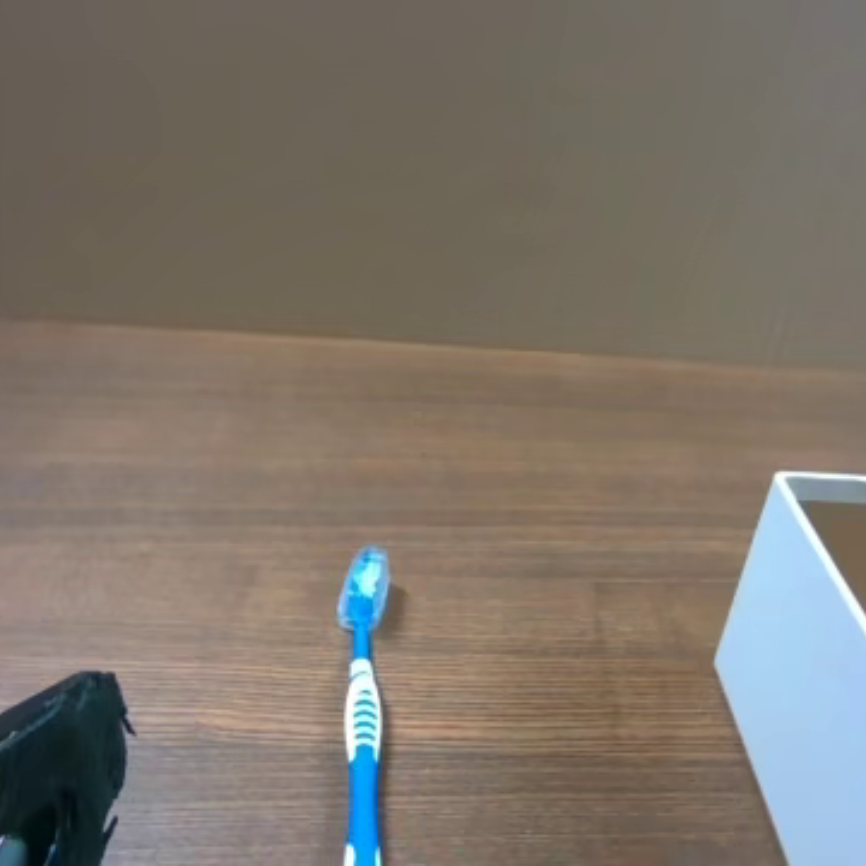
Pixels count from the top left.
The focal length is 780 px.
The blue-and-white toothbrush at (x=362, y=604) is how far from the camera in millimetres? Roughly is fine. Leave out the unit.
337
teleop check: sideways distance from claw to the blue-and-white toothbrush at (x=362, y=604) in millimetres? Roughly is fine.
left 61
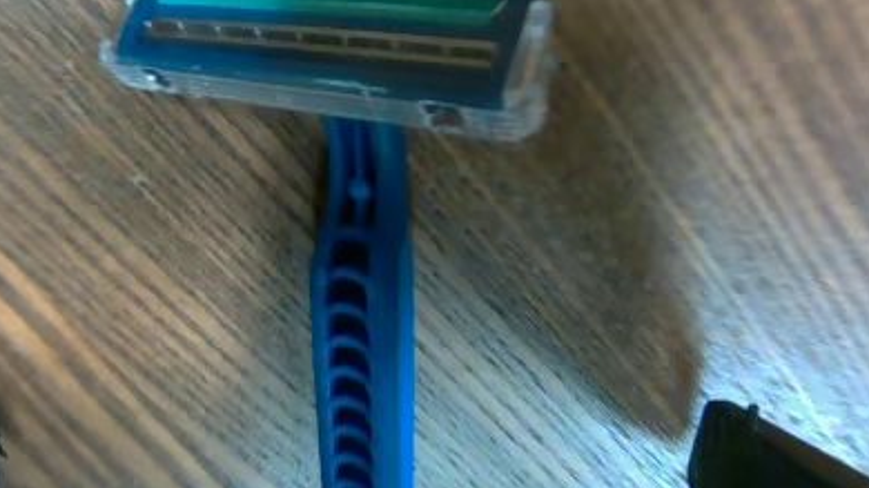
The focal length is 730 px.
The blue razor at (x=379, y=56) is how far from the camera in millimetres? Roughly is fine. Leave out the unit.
63
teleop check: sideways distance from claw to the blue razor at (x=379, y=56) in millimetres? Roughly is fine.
right 4
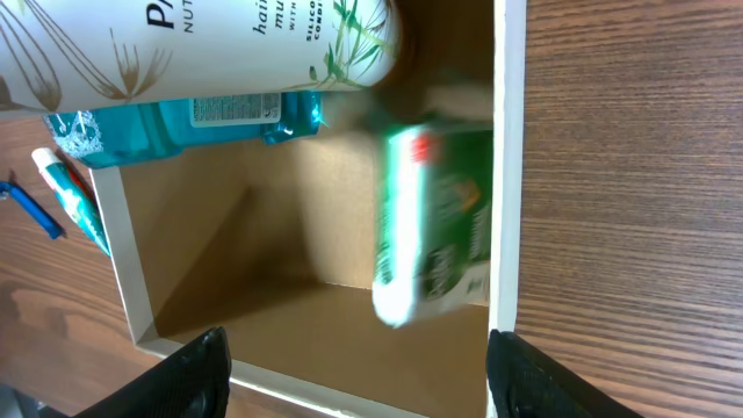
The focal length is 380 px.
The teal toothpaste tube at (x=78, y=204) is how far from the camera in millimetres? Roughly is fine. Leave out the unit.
349
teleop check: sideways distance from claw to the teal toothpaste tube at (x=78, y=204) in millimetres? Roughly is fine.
left 273
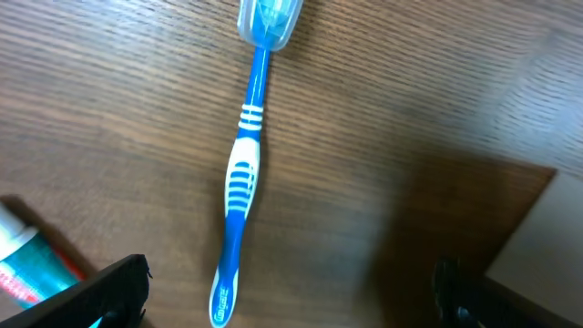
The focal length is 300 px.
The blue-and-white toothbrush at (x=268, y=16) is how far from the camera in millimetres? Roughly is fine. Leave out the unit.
89
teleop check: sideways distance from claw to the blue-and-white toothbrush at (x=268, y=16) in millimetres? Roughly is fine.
left 6
